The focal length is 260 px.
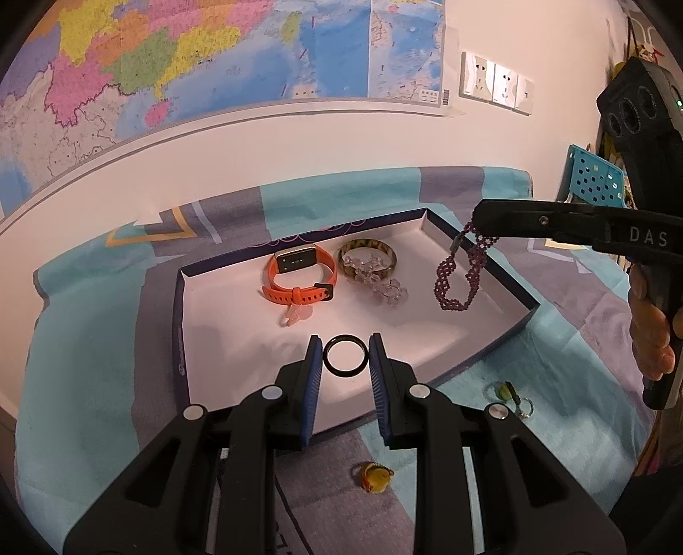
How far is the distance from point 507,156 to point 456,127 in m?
0.195

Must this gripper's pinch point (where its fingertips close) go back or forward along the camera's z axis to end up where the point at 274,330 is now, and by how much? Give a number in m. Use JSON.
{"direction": "forward", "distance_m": 0.080}

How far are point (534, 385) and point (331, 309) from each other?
197 mm

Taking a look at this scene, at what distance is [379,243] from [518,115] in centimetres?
48.7

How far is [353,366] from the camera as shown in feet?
0.508

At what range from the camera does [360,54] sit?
0.258 m

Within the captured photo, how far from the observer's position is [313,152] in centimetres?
33.1

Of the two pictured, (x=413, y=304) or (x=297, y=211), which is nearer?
(x=413, y=304)

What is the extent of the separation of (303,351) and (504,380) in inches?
6.62

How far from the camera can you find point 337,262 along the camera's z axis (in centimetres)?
27.5

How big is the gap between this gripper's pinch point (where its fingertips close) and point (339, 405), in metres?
0.065

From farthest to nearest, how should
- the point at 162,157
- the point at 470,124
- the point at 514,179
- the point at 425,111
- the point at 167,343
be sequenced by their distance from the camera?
1. the point at 514,179
2. the point at 470,124
3. the point at 425,111
4. the point at 162,157
5. the point at 167,343

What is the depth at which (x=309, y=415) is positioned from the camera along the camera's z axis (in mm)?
75

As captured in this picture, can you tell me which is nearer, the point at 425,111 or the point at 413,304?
the point at 413,304

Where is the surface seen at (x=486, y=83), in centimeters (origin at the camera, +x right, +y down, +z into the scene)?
(26.3, -35.3, 33.2)

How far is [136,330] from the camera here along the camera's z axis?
19.6 centimetres

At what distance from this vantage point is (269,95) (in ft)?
0.851

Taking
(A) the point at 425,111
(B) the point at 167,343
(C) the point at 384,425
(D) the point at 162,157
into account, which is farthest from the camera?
(A) the point at 425,111

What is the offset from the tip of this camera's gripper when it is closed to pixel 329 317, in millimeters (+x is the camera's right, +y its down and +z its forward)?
(-12, 1, 92)

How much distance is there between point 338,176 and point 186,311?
10.62 inches

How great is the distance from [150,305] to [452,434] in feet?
0.936

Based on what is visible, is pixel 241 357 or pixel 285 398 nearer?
pixel 285 398

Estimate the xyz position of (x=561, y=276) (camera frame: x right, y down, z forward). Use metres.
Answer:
(0.299, 0.001, 0.268)

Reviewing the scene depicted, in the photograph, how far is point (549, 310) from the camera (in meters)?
0.227

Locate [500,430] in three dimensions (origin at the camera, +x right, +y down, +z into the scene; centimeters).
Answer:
(4.5, 4.4, 5.6)

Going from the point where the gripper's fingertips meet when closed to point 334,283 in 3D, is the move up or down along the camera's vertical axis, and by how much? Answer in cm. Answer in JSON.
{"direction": "up", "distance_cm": 2.8}

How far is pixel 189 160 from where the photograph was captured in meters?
0.268
